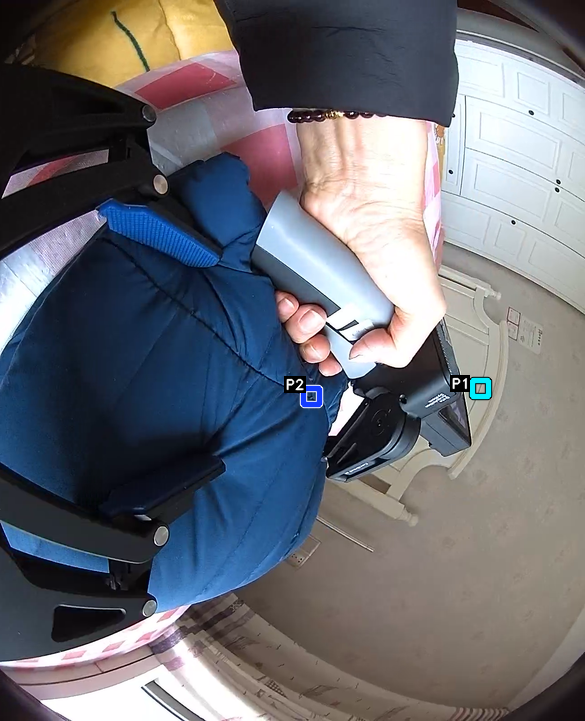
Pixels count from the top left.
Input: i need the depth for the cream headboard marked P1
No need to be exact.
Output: Along the camera's viewing axis, the cream headboard marked P1 is 117 centimetres out.
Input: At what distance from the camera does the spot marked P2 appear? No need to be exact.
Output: The distance from the camera to the spot marked P2 is 16 centimetres.
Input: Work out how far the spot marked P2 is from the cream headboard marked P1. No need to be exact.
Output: The vector from the spot marked P2 to the cream headboard marked P1 has a length of 141 centimetres.
